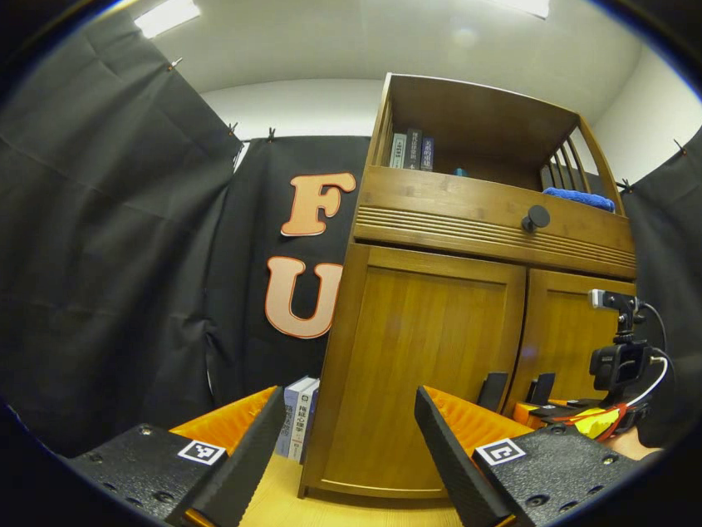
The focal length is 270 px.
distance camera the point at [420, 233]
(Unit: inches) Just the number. 13.2
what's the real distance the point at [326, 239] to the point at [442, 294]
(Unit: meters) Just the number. 0.579
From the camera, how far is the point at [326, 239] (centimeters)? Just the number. 84.7
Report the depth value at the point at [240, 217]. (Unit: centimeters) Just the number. 97.8
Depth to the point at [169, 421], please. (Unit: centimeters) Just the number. 57.5
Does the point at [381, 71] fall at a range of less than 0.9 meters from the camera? No.
